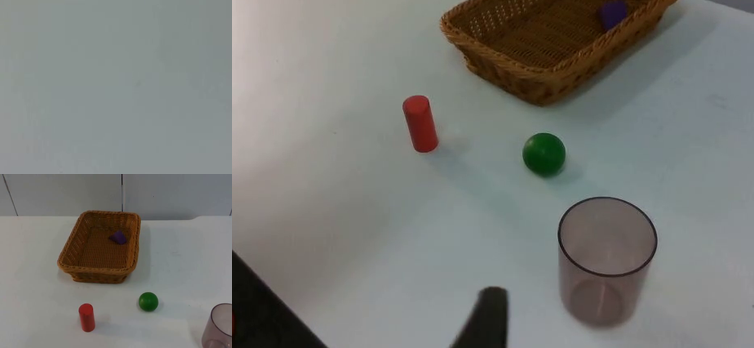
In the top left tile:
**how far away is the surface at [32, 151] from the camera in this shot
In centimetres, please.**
47 centimetres

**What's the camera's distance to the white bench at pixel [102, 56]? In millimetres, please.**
540 millimetres

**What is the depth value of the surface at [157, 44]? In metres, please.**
0.55 metres

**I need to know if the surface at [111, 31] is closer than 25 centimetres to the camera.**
no

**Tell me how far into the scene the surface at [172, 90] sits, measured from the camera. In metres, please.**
0.50 metres

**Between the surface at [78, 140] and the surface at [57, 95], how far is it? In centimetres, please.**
6 centimetres

